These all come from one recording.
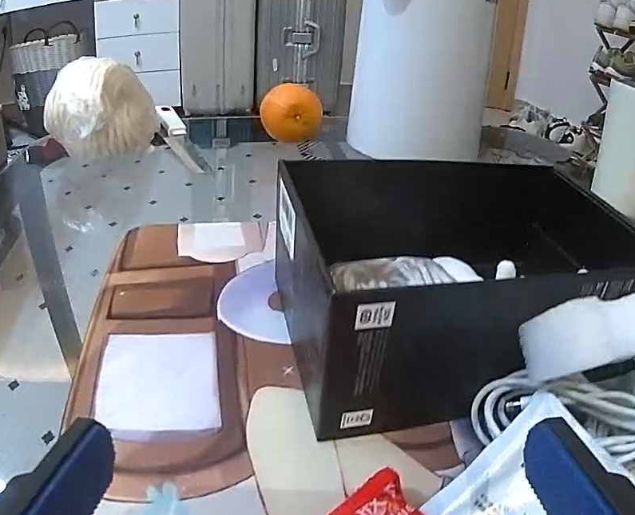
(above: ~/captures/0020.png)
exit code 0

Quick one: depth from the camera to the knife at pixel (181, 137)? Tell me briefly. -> Looks like 19.9 in.
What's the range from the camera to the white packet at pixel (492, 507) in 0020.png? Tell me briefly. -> It's 5.7 in away.
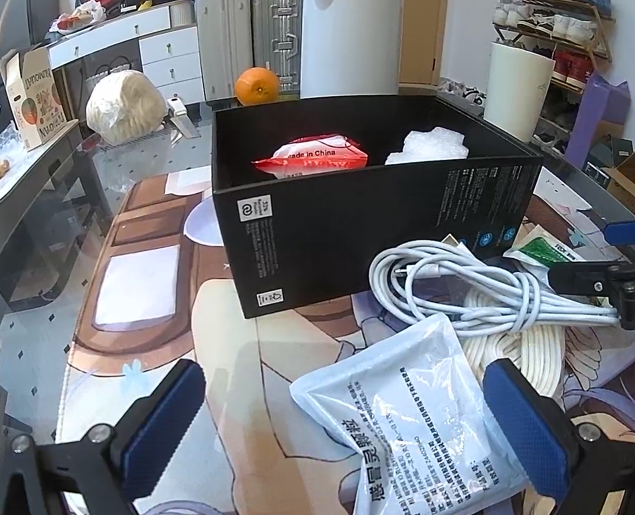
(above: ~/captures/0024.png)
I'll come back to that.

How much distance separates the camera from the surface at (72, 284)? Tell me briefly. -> The depth is 7.5 in.
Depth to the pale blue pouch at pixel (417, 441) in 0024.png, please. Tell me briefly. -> Maybe 4.0 in.
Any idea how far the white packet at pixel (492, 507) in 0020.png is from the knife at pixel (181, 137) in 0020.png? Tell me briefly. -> Approximately 18.4 in.
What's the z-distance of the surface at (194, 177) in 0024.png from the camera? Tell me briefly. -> I'd estimate 11.2 in.
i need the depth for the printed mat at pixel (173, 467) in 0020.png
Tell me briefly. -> Estimated at 6.7 in.
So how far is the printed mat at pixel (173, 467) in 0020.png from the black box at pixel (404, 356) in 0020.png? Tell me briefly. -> Just about 3.9 in.
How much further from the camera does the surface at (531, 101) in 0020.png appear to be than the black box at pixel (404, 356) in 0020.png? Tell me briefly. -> About 89.0 in further away.
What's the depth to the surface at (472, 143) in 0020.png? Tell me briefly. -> Its depth is about 19.3 in.
